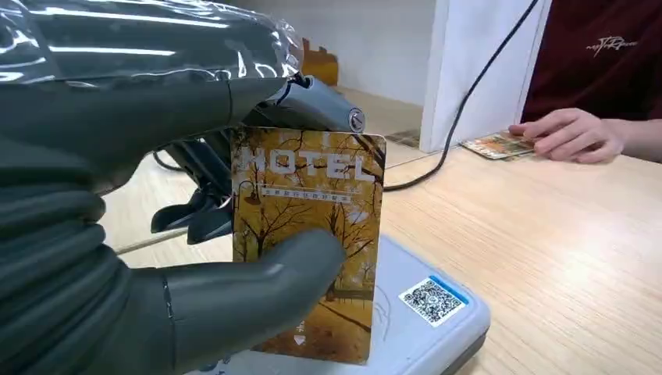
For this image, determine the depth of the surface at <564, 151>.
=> 16.7 in
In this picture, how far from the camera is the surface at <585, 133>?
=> 16.6 in
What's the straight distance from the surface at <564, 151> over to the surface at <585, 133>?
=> 1.4 in
